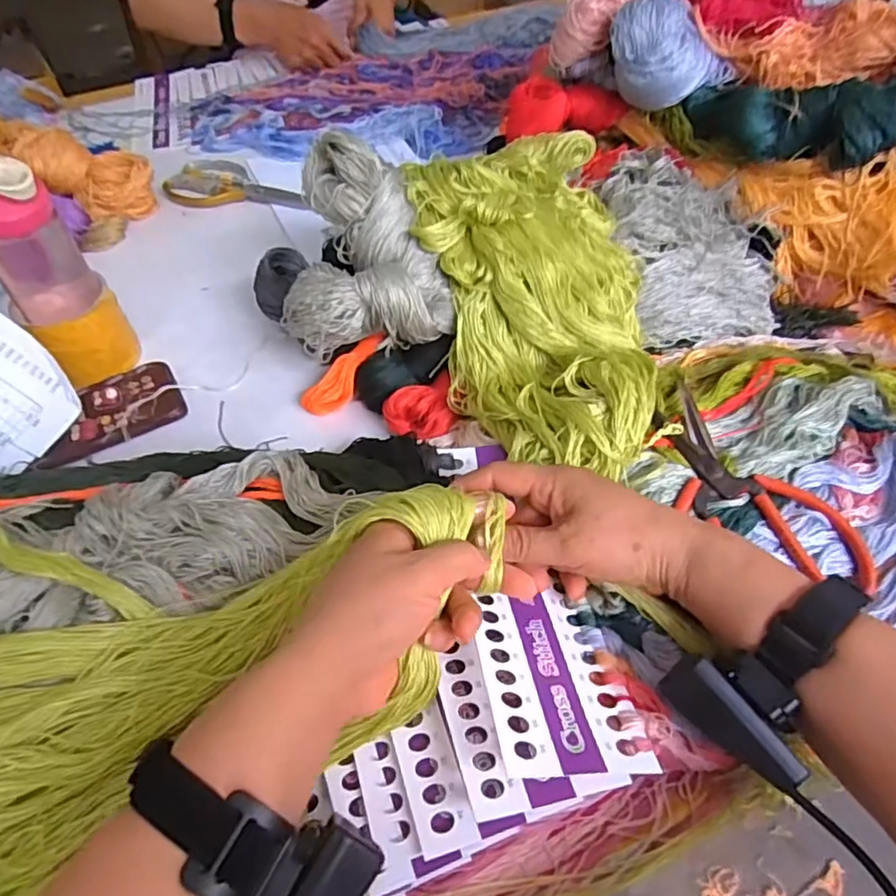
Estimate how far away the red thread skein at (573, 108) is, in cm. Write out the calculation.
Endpoints: (503, 120), (628, 107)
Real size ≈ 14.5 cm
Size in pixels = √((628 - 503)² + (120 - 107)²) = 126 px
Focal length ≈ 620 px
Depth = focal length · real size / size in pixels = 620 · 14.5 / 126 = 71.3 cm
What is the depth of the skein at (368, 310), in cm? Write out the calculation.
Endpoints: (280, 324), (450, 292)
Real size ≈ 14.4 cm
Size in pixels = √((450 - 280)² + (324 - 292)²) = 173 px
Depth = focal length · real size / size in pixels = 620 · 14.4 / 173 = 51.6 cm
